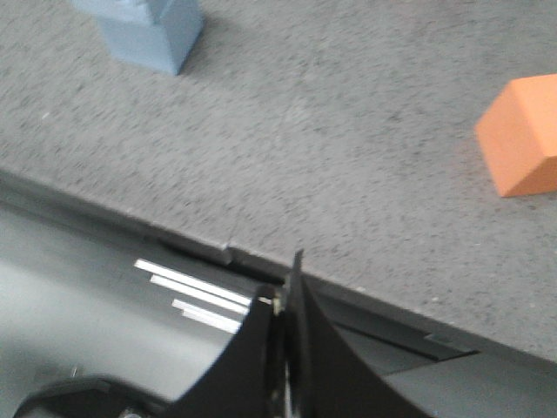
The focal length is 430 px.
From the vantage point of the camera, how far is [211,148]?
1.089ft

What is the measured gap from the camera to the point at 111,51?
35.8 centimetres

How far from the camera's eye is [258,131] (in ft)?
1.115

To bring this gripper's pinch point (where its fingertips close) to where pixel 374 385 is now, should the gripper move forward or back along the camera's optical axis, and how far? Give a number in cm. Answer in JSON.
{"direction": "back", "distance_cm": 4.8}

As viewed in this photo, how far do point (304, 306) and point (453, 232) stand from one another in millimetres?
243

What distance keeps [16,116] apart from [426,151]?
0.322 meters

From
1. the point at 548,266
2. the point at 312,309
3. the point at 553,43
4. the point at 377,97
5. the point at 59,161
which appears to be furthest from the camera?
the point at 553,43

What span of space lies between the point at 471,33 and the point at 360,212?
0.210 metres

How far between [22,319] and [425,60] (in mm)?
1179

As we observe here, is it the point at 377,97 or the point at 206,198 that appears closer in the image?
the point at 206,198

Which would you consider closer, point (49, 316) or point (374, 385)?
point (374, 385)

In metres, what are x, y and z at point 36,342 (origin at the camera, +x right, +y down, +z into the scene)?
(-0.613, 0.368, 1.107)

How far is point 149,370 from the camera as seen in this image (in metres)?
1.087

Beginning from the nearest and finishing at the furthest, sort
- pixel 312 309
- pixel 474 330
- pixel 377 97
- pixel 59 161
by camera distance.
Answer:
pixel 312 309
pixel 474 330
pixel 59 161
pixel 377 97

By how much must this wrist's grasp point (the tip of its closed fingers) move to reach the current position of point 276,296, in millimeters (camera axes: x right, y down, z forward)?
(-3, -8, -13)

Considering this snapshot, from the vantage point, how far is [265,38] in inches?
14.96

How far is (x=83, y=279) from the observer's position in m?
1.179

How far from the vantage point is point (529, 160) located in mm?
282

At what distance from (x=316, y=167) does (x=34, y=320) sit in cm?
109.6

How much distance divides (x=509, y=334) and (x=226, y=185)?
0.705 ft

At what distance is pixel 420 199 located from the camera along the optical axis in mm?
318

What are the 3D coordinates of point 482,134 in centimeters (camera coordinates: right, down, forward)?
(15.9, -5.0, 33.3)

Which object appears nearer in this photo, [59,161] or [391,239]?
[391,239]

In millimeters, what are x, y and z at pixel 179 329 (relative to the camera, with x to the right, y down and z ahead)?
(-252, 342, 1129)

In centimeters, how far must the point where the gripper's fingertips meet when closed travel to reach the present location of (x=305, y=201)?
20.2

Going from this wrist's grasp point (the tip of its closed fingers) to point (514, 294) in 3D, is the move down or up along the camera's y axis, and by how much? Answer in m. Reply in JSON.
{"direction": "down", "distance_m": 0.032}

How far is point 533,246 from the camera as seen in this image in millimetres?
304
